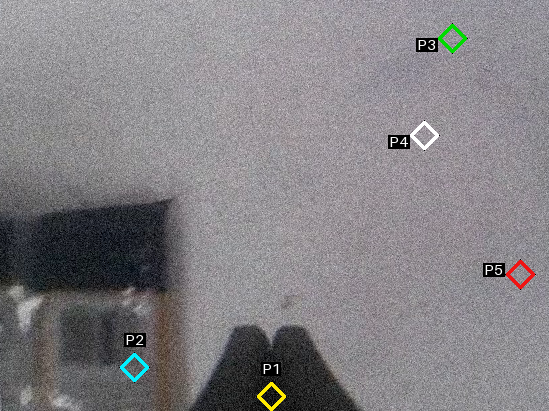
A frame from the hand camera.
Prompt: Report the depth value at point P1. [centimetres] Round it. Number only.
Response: 9

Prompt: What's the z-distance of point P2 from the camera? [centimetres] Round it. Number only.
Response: 27

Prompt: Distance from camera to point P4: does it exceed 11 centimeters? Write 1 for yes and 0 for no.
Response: 1

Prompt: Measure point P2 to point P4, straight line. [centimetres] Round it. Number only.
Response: 15

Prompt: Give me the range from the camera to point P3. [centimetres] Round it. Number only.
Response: 25

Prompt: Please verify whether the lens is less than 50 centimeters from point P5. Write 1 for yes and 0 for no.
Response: 1

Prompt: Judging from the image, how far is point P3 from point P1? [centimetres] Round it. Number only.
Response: 20

